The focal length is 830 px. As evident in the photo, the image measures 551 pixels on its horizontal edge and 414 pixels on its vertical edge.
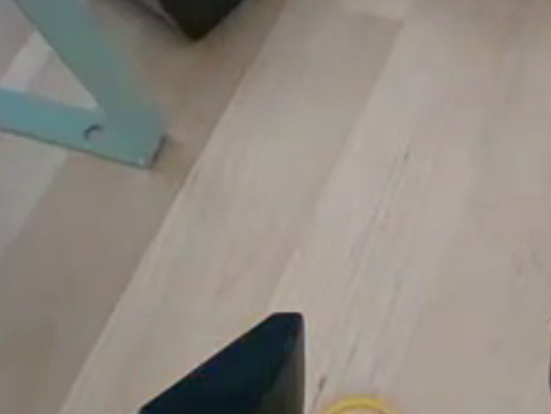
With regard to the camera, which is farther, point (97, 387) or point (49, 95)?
point (49, 95)

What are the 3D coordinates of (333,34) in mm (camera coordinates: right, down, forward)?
(22, -63, 301)

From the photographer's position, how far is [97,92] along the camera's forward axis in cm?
25.8

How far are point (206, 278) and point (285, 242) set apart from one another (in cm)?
2.8

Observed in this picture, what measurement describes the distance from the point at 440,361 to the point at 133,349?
9.6 centimetres

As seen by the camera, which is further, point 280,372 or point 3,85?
point 3,85

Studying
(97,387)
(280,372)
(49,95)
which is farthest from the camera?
(49,95)

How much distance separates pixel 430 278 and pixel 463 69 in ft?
0.255

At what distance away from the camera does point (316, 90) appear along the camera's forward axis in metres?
0.292

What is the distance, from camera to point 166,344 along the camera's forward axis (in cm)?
26.2

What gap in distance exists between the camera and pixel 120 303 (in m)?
0.272

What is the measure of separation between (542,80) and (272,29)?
0.331 ft

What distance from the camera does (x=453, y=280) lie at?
0.248m

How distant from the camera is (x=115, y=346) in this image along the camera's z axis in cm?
26.5

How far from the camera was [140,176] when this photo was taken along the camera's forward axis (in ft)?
0.959

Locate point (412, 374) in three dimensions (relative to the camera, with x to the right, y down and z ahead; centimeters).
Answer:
(4.0, 4.9, 23.8)

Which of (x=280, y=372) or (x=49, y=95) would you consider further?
(x=49, y=95)

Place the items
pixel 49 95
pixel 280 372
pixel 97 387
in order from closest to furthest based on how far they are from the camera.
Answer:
pixel 280 372 → pixel 97 387 → pixel 49 95

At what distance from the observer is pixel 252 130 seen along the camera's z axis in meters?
0.290

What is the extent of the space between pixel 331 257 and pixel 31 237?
0.106m

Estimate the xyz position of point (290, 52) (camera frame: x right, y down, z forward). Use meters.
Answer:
(0.006, -0.057, 0.302)

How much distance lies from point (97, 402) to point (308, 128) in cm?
11.3

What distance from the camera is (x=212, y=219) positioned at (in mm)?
278
